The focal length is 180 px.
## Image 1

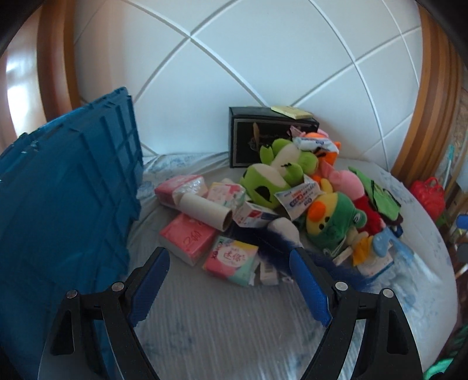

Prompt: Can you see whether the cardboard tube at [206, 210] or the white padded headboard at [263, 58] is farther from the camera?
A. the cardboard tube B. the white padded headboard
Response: B. the white padded headboard

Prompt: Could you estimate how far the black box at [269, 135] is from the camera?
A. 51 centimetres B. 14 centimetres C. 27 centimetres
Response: A. 51 centimetres

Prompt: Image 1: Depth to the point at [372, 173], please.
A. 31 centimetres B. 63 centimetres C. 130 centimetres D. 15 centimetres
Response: B. 63 centimetres

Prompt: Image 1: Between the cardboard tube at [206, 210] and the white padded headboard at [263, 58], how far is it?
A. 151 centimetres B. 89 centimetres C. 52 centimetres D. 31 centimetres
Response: C. 52 centimetres

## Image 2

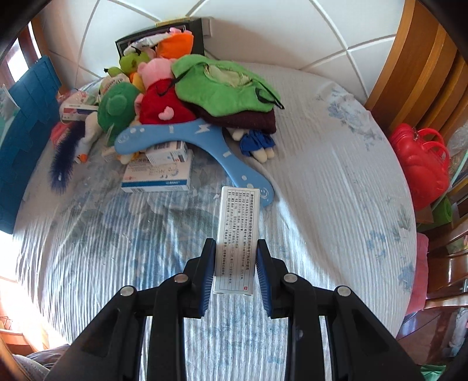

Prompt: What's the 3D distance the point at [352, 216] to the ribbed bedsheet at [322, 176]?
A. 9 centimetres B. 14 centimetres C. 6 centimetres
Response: A. 9 centimetres

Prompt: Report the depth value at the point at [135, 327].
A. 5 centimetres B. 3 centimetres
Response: A. 5 centimetres

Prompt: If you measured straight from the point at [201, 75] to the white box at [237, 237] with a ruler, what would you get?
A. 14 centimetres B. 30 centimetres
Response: B. 30 centimetres

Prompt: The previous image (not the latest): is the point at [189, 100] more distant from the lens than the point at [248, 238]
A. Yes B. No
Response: A. Yes

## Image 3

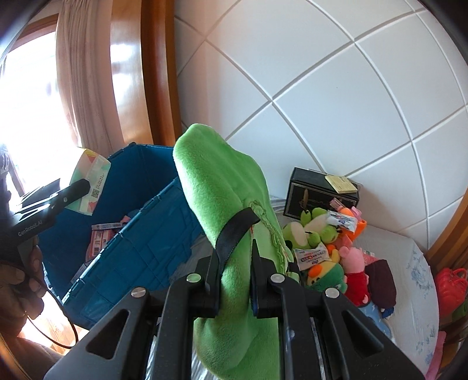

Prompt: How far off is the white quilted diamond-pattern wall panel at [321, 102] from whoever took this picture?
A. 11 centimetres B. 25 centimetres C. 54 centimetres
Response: C. 54 centimetres

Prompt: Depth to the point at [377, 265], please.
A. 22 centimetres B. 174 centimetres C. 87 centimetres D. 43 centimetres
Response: D. 43 centimetres

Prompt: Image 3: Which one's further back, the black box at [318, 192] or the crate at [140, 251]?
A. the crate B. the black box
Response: B. the black box

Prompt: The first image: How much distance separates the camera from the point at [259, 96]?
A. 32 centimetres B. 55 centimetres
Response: B. 55 centimetres

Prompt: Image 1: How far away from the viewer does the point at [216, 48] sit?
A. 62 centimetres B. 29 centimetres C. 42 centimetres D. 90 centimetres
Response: C. 42 centimetres

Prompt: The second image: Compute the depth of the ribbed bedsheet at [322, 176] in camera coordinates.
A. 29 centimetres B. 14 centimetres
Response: A. 29 centimetres

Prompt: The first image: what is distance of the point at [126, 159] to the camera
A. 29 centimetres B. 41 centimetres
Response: A. 29 centimetres

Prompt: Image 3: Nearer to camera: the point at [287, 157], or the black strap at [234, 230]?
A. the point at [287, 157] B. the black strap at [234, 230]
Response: B. the black strap at [234, 230]

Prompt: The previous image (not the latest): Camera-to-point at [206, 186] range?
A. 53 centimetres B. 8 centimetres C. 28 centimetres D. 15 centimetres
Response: C. 28 centimetres

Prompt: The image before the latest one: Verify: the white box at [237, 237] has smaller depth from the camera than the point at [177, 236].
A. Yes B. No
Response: A. Yes

